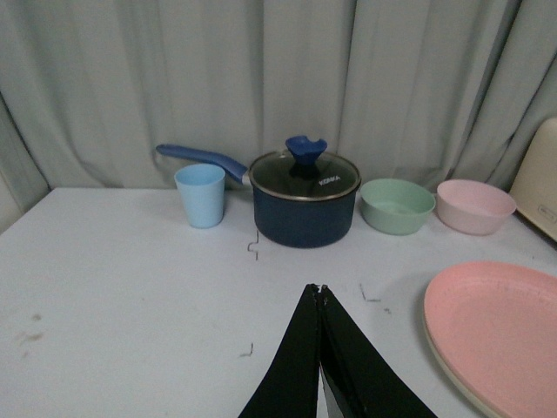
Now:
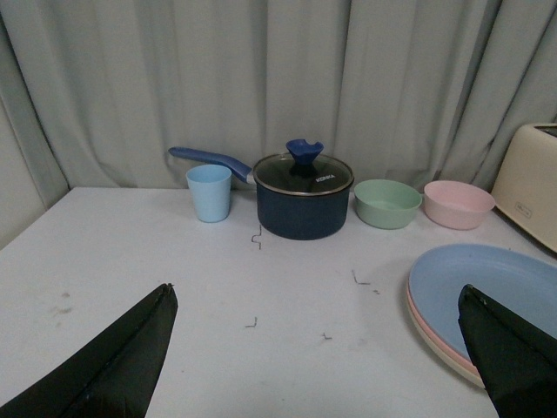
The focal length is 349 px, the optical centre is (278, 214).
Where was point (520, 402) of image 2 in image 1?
on the gripper
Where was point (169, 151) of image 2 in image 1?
[156, 149]
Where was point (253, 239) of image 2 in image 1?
[249, 248]
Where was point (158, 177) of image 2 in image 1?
[146, 177]
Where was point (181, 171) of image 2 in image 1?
[170, 171]
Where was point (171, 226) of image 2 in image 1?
[159, 233]
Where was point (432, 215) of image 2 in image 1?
[446, 219]
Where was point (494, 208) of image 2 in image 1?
[515, 212]
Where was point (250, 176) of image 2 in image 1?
[245, 177]
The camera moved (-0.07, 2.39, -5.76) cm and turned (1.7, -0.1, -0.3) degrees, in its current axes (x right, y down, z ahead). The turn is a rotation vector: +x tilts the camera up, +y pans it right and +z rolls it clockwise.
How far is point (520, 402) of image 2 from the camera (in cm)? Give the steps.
In image 1: it moves with the camera, so can't triangulate
Depth ≈ 7.8 cm
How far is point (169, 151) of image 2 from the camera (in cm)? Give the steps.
In image 1: (156, 149)
Lens distortion: small
Corrected for the turn = (156, 149) rotated by (-1.7, 0.1, 0.3) degrees = (158, 159)
Parallax in x = 158 - 169 = -11 px
Pixels from centre = 158 - 278 = -120 px
Depth = (focal length · move right - pixels from centre · move ahead) / parallax = (349 · (-0.07) - (-120) · (-5.76)) / (-11) = (-24.43 - 691.2) / (-11) = -715.63 / (-11) = 65.1 cm
